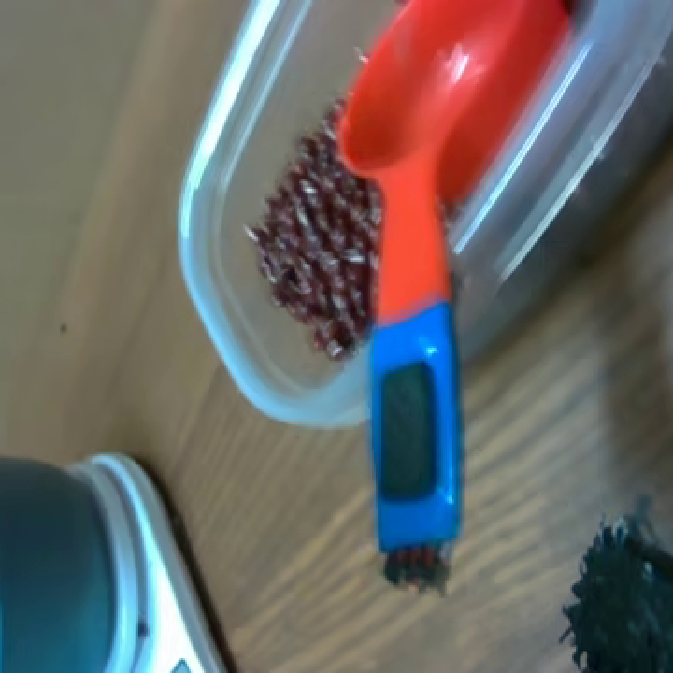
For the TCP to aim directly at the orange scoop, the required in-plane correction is two inches right and three inches up.
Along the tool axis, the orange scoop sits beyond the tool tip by five inches.
